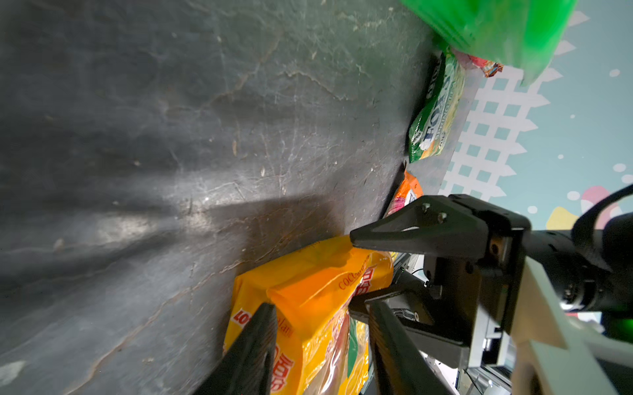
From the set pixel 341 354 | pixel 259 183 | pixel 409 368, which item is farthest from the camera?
pixel 341 354

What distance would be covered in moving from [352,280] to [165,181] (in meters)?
0.121

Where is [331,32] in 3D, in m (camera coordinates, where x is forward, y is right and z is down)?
(0.130, 0.007, -0.088)

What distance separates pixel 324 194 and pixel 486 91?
736mm

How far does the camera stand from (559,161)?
0.565 m

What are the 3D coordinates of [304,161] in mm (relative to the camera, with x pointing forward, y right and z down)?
(149, -10, -19)

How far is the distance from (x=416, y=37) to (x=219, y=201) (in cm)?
23.1

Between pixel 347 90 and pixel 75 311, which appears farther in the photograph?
pixel 347 90

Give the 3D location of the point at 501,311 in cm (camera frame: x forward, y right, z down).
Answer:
(14.4, 11.9, 7.3)

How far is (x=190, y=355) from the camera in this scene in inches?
5.04

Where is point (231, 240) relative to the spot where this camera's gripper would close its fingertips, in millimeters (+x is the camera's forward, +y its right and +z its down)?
(28, -49, -25)

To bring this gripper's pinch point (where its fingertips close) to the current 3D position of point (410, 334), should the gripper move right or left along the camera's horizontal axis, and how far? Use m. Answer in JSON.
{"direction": "right", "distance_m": 0.064}

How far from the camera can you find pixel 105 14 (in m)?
0.062

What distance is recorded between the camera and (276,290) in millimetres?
123

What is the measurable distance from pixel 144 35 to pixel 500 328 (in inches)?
9.18

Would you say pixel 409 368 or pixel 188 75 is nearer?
pixel 409 368

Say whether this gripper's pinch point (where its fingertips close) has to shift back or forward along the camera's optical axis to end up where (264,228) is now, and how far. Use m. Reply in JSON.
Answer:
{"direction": "forward", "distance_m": 0.046}

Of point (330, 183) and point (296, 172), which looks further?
point (330, 183)

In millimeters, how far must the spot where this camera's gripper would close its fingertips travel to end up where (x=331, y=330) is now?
47

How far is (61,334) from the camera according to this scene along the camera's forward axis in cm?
7.9

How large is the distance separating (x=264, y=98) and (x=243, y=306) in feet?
0.358

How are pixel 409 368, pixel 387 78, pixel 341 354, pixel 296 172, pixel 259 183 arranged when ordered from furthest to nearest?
pixel 387 78
pixel 341 354
pixel 296 172
pixel 259 183
pixel 409 368

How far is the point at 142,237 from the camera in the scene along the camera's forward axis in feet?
0.290

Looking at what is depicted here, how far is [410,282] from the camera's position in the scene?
0.643 ft

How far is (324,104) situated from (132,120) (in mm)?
103

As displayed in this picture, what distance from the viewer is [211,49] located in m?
0.086

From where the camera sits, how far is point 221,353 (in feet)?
0.491
